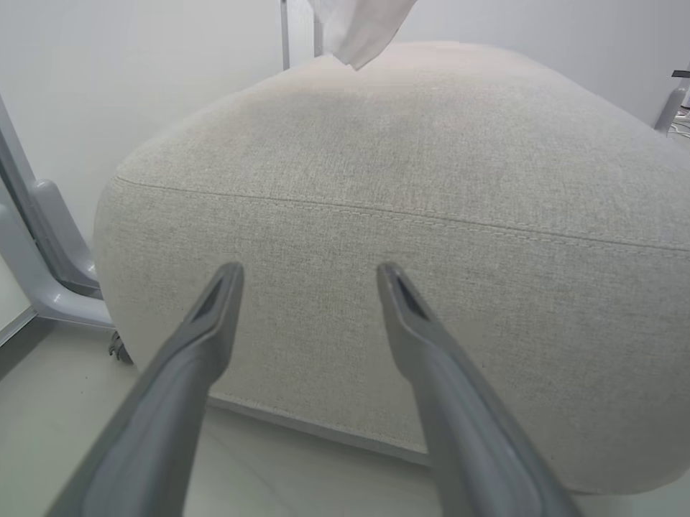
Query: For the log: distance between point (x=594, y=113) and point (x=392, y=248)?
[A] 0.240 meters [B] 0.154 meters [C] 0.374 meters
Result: A
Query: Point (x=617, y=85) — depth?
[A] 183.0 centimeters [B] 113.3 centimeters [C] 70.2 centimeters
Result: B
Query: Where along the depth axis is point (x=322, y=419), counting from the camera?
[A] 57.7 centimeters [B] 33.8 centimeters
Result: B
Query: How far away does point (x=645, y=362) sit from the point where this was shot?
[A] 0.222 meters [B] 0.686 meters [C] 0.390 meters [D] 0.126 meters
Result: A
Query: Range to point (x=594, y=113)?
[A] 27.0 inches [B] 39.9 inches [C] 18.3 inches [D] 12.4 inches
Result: D
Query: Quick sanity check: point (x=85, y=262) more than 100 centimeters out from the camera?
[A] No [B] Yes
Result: A
